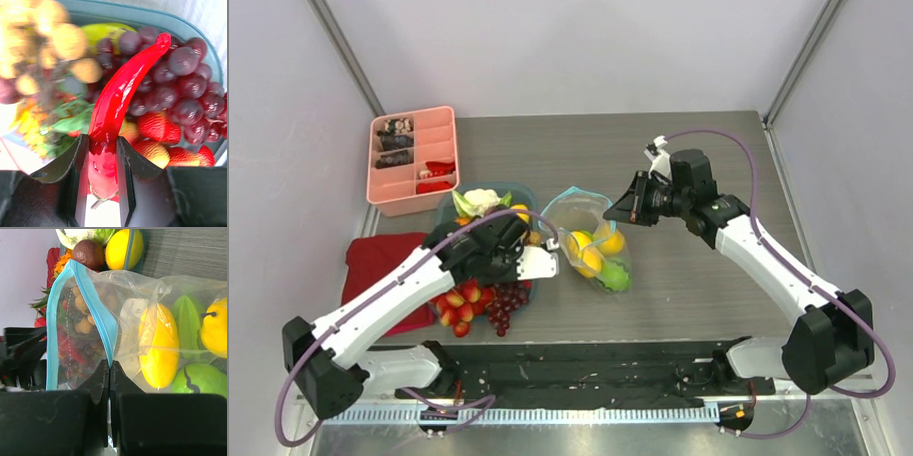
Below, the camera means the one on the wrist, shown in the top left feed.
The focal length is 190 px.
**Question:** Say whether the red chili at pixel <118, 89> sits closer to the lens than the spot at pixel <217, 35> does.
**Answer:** yes

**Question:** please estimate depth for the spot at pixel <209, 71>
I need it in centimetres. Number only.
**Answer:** 15.2

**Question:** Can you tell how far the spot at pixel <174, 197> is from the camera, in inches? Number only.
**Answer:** 1.4

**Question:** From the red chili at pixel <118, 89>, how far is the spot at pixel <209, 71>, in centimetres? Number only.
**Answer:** 8.1

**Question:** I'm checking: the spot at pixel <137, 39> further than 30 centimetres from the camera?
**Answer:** no

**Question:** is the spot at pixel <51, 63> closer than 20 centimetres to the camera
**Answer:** yes

